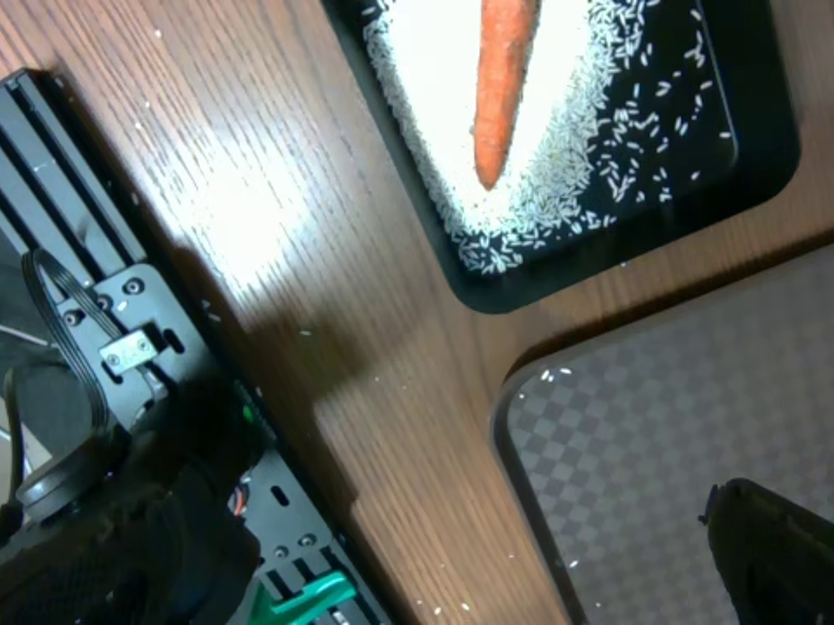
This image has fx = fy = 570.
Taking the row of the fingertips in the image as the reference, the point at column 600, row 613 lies below it.
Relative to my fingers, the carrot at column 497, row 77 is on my right.
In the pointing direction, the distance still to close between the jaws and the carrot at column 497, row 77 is 226 millimetres.
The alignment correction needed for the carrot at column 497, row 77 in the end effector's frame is 27 millimetres to the right and 55 millimetres up.
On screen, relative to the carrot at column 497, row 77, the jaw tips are lower.
